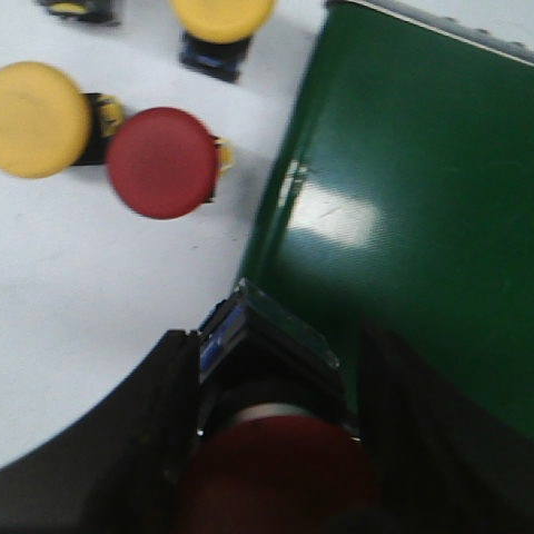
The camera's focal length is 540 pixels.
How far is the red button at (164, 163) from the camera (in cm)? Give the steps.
True span ~ 3.7 cm
Opposite edges: (146, 110), (181, 214)
Span in pixels = sqrt((181 - 146)**2 + (214 - 110)**2) = 110 px
Distance = focal length * true span / span in pixels = 540 * 3.7 / 110 = 18.2 cm
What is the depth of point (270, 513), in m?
0.090
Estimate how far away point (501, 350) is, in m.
0.211
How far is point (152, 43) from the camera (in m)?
0.252
